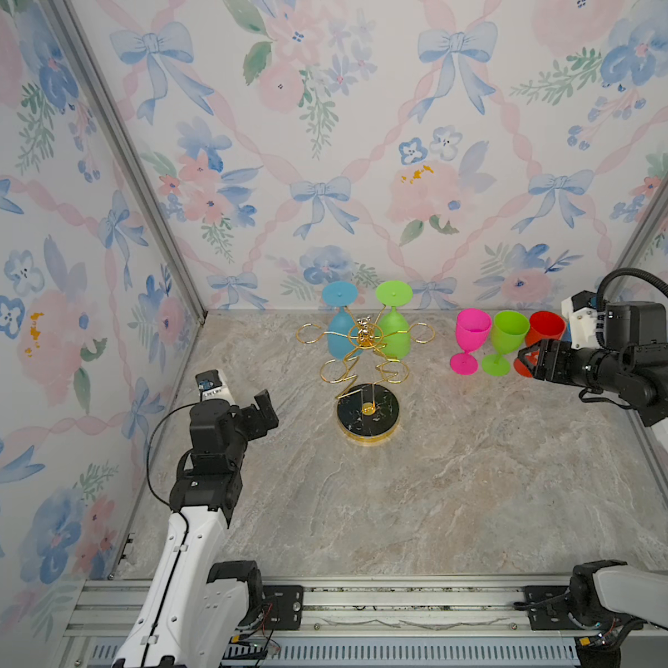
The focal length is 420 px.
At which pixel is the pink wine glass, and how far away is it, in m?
(472, 328), 1.011 m
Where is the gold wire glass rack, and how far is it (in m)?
(368, 412), 1.000 m
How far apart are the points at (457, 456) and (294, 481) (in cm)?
37.1
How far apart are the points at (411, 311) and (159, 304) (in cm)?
68.4
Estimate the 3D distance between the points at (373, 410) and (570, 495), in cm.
47.1
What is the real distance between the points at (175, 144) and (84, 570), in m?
0.870
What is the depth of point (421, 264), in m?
1.147
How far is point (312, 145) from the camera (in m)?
0.899
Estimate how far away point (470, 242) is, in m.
1.092
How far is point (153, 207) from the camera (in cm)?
97.4
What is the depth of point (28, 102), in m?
0.648
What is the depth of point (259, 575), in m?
0.703
